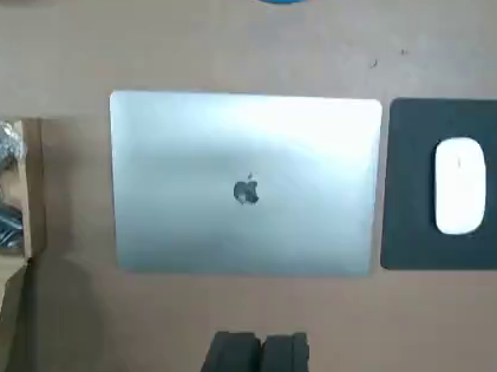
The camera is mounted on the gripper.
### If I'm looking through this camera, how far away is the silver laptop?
534 mm

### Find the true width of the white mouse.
58 mm

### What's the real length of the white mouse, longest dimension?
114 mm

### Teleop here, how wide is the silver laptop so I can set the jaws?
210 mm

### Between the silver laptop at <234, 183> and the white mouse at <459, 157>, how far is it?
261 mm

